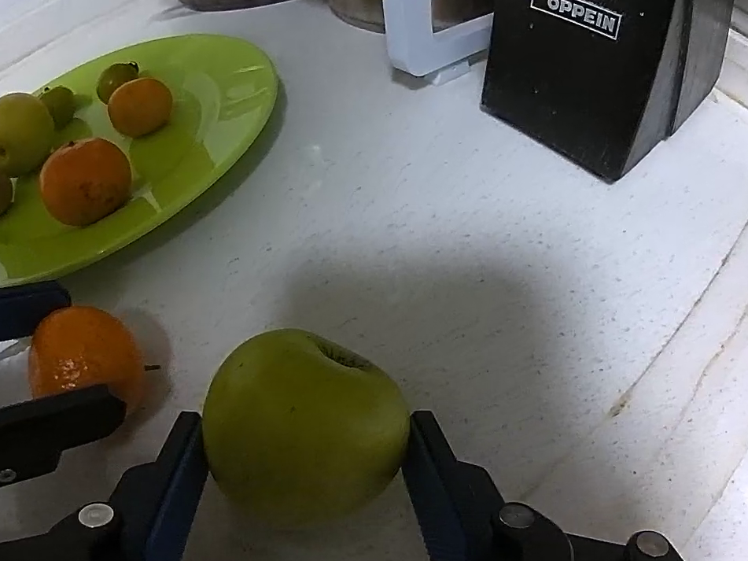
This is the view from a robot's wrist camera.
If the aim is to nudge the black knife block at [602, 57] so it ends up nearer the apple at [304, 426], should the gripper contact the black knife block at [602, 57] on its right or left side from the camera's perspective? Right.
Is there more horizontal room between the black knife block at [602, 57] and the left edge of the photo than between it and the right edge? Yes.
